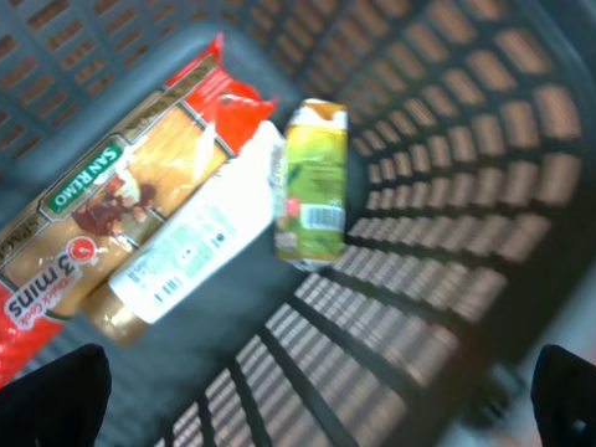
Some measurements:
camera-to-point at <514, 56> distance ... 19.4 cm
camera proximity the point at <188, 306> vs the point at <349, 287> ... the point at <349, 287>
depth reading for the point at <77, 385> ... 8.4 cm
